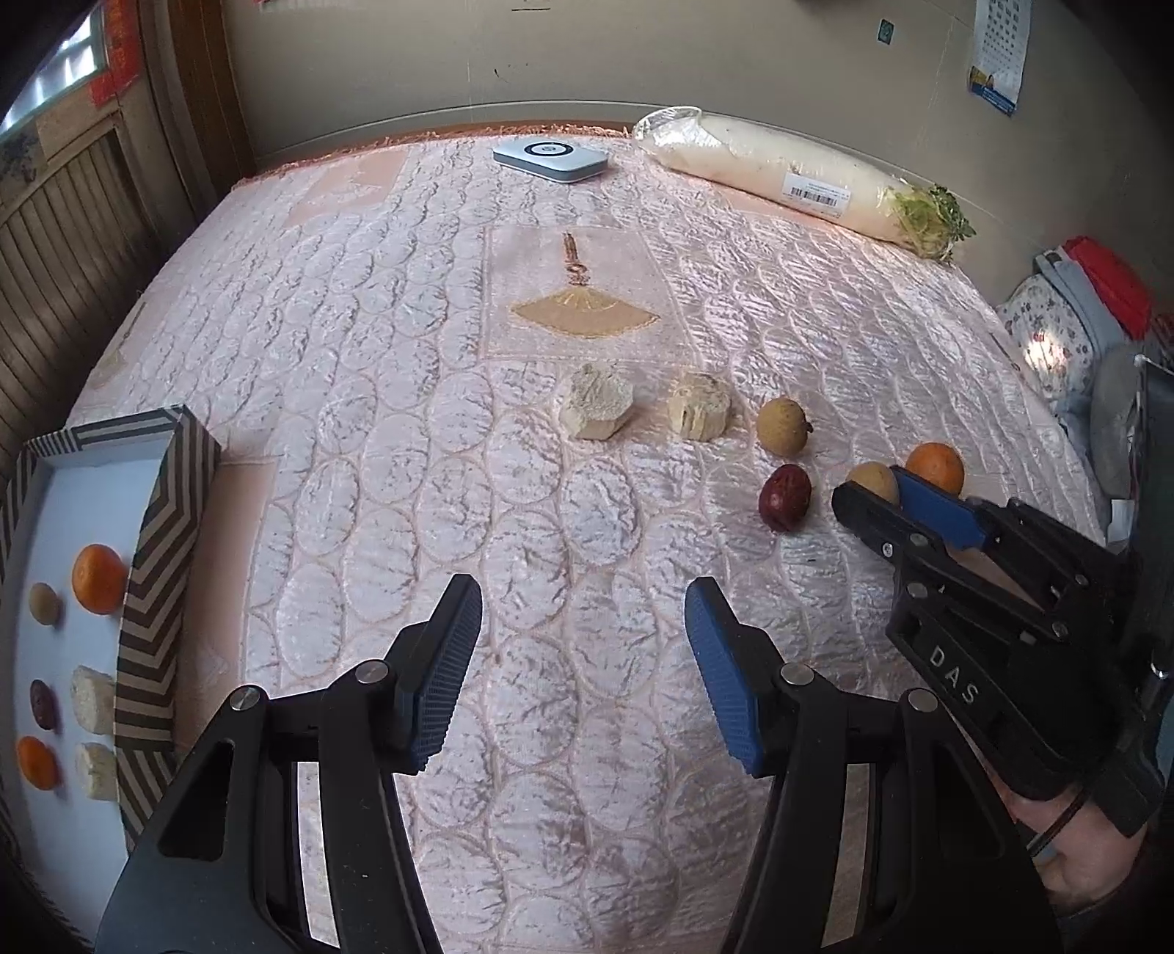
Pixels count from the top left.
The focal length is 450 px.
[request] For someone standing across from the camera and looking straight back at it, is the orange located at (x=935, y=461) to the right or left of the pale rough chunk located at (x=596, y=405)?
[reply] Left.
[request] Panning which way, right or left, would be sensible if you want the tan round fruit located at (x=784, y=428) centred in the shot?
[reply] Right.
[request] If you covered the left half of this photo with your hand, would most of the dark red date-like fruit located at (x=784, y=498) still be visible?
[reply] Yes.
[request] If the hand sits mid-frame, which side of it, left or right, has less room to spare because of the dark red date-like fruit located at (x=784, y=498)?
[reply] Right.
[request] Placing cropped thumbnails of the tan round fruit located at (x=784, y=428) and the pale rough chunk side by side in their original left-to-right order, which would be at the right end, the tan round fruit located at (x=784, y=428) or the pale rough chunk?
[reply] The tan round fruit.
